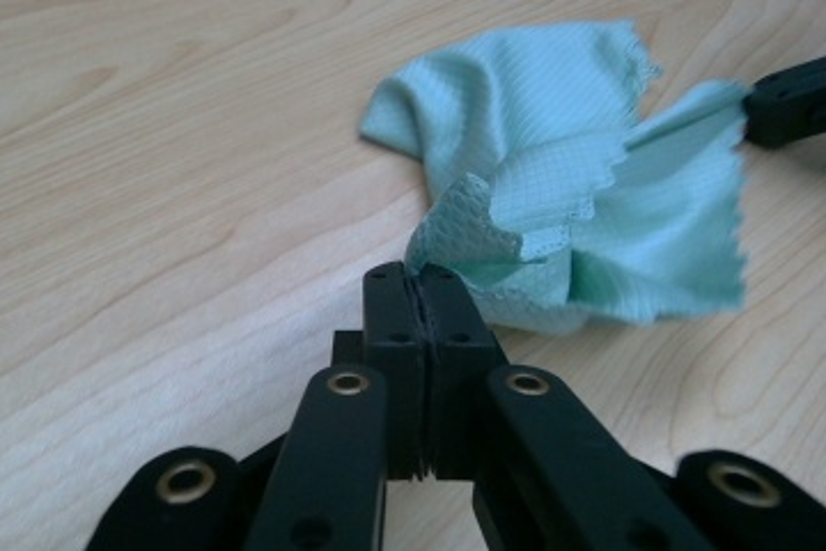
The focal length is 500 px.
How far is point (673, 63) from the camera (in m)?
0.234
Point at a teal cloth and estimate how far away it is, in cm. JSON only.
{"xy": [579, 223], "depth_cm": 15.6}
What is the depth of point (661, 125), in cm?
18.9
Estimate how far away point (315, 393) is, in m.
0.071
